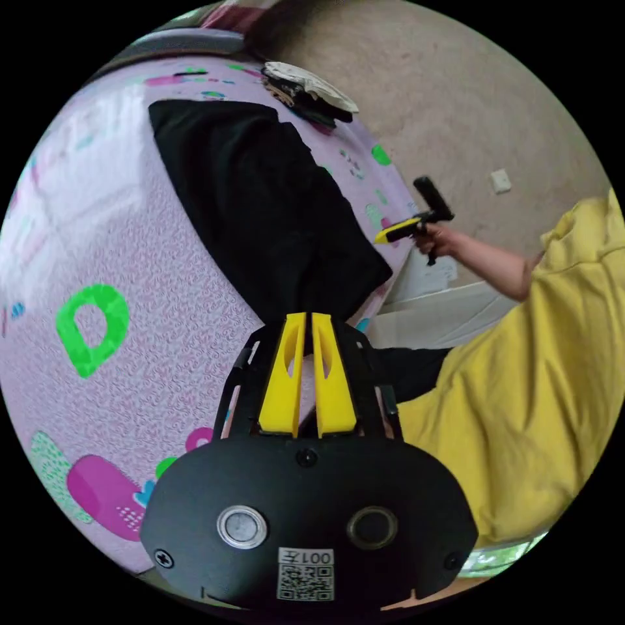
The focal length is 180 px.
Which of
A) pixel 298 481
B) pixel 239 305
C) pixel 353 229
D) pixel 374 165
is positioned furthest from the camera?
pixel 374 165

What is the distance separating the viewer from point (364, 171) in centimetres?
61.8

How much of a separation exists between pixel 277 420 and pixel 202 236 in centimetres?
21.7

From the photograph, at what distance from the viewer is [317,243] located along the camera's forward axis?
0.281m

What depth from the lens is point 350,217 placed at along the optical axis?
1.215ft

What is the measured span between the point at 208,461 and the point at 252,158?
379 mm

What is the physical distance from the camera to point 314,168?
0.332m

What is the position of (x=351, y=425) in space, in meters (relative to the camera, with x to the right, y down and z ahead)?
(0.013, 0.041, 0.062)

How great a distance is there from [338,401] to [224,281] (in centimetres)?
18.6

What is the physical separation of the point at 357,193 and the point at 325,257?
1.220 ft

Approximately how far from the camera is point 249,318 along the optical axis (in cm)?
20.8

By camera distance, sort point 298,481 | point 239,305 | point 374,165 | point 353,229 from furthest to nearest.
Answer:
1. point 374,165
2. point 353,229
3. point 239,305
4. point 298,481

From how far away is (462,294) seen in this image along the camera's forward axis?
33.89 inches

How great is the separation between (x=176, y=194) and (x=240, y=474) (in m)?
0.288

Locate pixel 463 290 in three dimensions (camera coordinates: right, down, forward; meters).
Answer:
(0.844, -0.159, 0.842)

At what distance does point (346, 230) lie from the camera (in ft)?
1.154

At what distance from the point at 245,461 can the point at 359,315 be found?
0.318 m

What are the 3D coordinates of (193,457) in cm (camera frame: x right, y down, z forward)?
(-4.0, 4.5, 4.1)

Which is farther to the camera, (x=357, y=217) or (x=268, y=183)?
(x=357, y=217)

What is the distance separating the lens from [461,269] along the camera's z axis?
0.810m

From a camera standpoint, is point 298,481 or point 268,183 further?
point 268,183

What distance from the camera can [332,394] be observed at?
7.3cm
